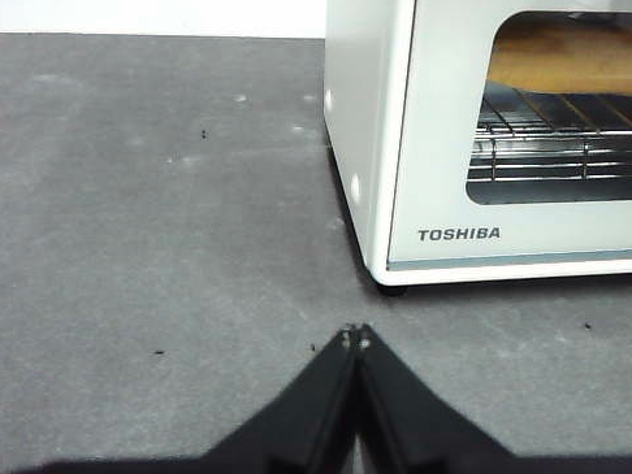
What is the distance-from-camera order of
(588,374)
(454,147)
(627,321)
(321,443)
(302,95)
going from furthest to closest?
(302,95) → (627,321) → (588,374) → (454,147) → (321,443)

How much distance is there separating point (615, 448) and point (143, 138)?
1.247ft

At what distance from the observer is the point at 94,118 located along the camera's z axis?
0.494 m

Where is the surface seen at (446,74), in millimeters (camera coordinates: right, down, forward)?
(53, -66, 234)

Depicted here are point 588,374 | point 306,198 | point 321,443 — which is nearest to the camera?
point 321,443

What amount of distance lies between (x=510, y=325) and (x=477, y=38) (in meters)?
0.148

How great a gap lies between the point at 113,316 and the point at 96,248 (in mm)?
61

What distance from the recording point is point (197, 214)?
0.378 m

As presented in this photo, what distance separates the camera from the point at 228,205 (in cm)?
38.7

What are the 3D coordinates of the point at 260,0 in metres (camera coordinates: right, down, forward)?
(-0.063, -0.270, 0.677)

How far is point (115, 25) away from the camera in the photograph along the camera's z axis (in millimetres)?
684

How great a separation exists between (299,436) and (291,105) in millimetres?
472

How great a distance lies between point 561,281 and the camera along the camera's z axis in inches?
13.04

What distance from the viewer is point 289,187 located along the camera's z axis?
411mm

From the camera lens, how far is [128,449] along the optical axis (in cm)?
23.9

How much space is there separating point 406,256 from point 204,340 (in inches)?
4.12

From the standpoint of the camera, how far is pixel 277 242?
0.355 m

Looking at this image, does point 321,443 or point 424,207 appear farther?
point 424,207

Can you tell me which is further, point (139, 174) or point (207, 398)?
point (139, 174)

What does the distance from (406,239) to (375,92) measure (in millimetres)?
70

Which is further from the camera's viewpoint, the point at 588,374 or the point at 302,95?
the point at 302,95

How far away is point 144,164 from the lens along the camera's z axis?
0.432 metres

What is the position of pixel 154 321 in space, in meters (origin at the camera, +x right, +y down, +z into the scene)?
(-0.079, 0.041, 0.298)
